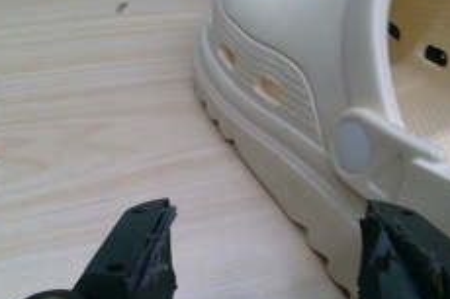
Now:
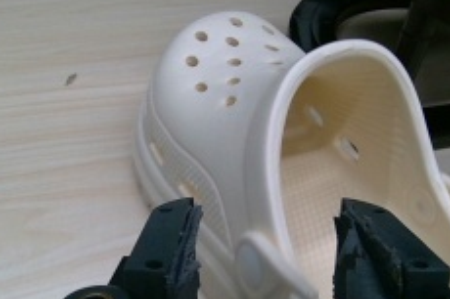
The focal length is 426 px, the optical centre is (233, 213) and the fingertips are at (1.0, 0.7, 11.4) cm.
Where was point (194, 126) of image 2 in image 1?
[275, 16]
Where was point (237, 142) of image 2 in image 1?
[332, 20]
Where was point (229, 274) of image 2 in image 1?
[317, 170]
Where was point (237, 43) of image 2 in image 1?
out of view
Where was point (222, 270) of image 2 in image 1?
[306, 168]
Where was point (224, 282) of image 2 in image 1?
[308, 180]
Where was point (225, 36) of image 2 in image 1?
out of view
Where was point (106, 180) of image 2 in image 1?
[166, 99]
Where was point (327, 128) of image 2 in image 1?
[407, 37]
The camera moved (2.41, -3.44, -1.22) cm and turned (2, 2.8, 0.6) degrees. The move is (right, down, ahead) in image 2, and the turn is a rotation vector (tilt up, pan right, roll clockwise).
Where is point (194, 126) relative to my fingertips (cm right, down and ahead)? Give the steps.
Match in image 1: (275, 16)
Lens distortion: small
Without the rotation = (275, 16) rotated by (-2, -2.8, -0.6) degrees = (252, 34)
Parallax in y = 34 - 126 = -92 px
Pixels from centre = 34 - 213 = -179 px
Depth = (focal length * move down - pixels from centre * move ahead) / parallax = (426 * (-3.44) - (-179) * (-1.22)) / (-92) = (-1465.44 - 218.38) / (-92) = -1683.82 / (-92) = 18.3 cm
Right of the camera = (x - centre x) * depth / focal length = (194 - 233) * 18.3 / 426 = -1.7 cm
Down from the camera = (y - centre y) * depth / focal length = (126 - 213) * 18.3 / 426 = -3.7 cm
From the fingertips = (right, down, depth) - fingertips = (-1.7, -3.7, 18.3) - (1.0, 0.7, 11.4) = (-2.7, -4.4, 6.9) cm
If I closed now, would that point be between the fingertips? no
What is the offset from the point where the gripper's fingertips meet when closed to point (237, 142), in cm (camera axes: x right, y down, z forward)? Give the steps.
Match in image 1: (332, 20)
Lens distortion: small
Without the rotation = (332, 20) rotated by (-2, -2.8, -0.6) degrees = (307, 39)
Parallax in y = 39 - 142 = -103 px
Pixels from centre = 39 - 213 = -174 px
Depth = (focal length * move down - pixels from centre * move ahead) / parallax = (426 * (-3.44) - (-174) * (-1.22)) / (-103) = (-1465.44 - 212.28) / (-103) = -1677.72 / (-103) = 16.3 cm
Right of the camera = (x - centre x) * depth / focal length = (237 - 233) * 16.3 / 426 = 0.2 cm
Down from the camera = (y - centre y) * depth / focal length = (142 - 213) * 16.3 / 426 = -2.7 cm
From the fingertips = (right, down, depth) - fingertips = (0.2, -2.7, 16.3) - (1.0, 0.7, 11.4) = (-0.8, -3.4, 4.9) cm
If I closed now, would that point be between the fingertips? no
